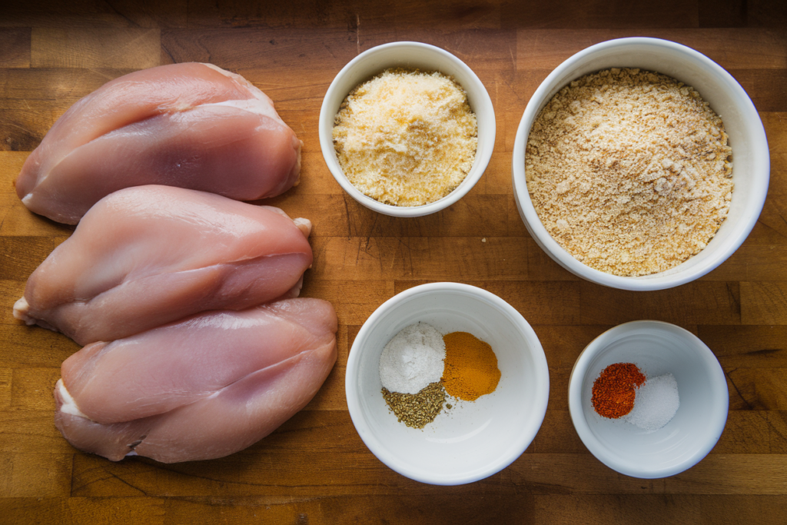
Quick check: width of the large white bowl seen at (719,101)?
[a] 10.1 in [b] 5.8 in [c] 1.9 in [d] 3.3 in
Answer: [b]
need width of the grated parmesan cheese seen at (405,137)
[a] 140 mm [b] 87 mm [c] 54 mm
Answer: [b]
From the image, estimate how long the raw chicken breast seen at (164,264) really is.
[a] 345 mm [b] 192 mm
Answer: [b]
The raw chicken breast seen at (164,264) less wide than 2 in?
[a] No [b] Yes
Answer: [a]
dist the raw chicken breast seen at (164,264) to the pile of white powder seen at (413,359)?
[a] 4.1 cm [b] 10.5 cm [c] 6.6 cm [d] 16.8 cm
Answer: [d]
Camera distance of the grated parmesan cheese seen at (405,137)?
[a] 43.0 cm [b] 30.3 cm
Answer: [b]
